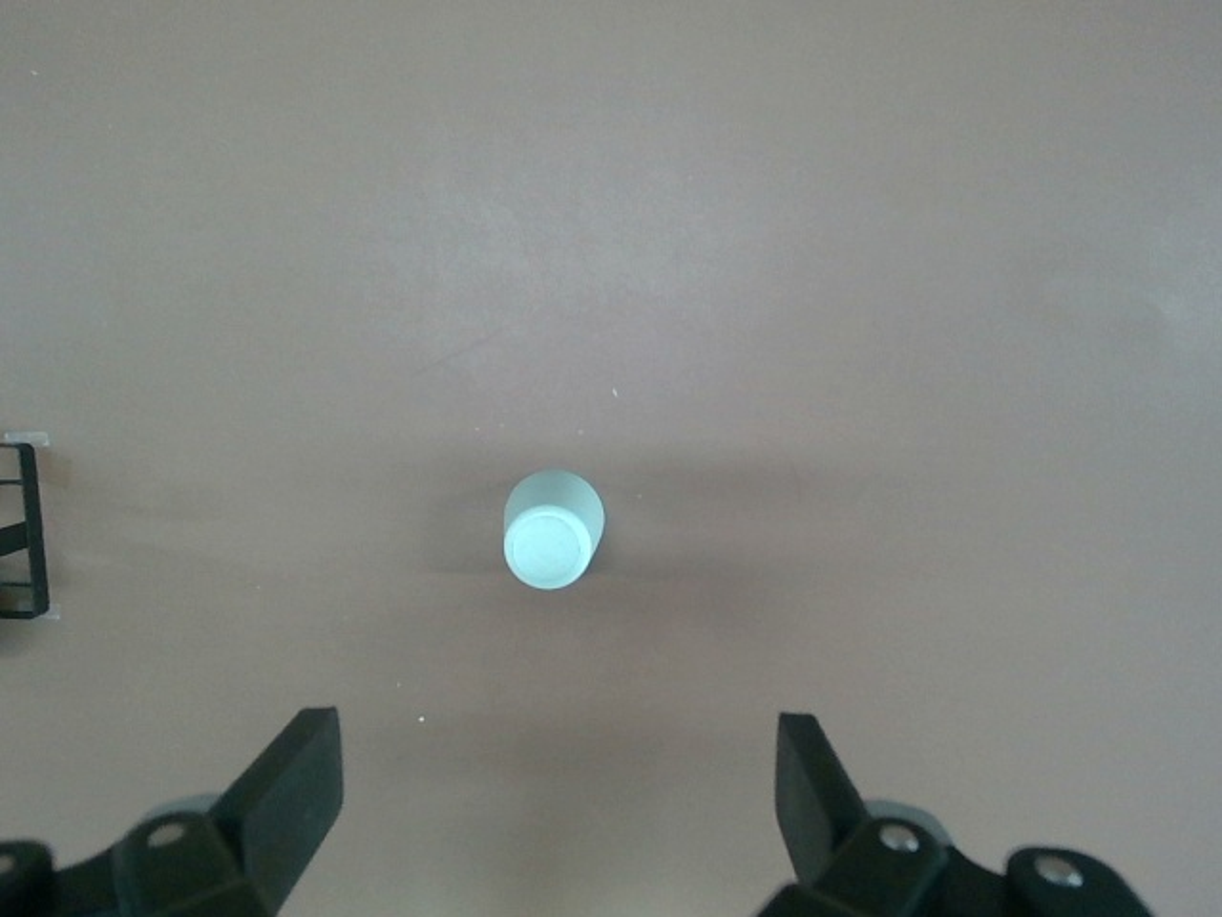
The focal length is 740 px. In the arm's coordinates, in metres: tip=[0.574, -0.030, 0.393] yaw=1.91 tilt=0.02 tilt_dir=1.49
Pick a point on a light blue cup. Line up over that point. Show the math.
Light blue cup: at (554, 511)
Going straight down, the gripper lands at: (584, 475)
Gap right in the picture ≈ -0.019 m
Gap up in the picture ≈ -0.010 m
Picture right, in the arm's axes = (cos(yaw), sin(yaw)) = (cos(1.91), sin(1.91)) = (-0.333, 0.943)
Picture up, in the arm's axes = (-sin(yaw), cos(yaw)) = (-0.943, -0.333)
Move = gap right × picture right + gap up × picture up = -0.019 × (-0.333, 0.943) + (-0.010) × (-0.943, -0.333) = (0.016, -0.015) m
New position = tip + move = (0.574, -0.030) + (0.016, -0.015) = (0.590, -0.045) m
Distance to move = √(0.016² + (-0.015)²) = 0.022 m
Already lined up (within 0.02 m)? 0.022 ≥ 0.02, so no
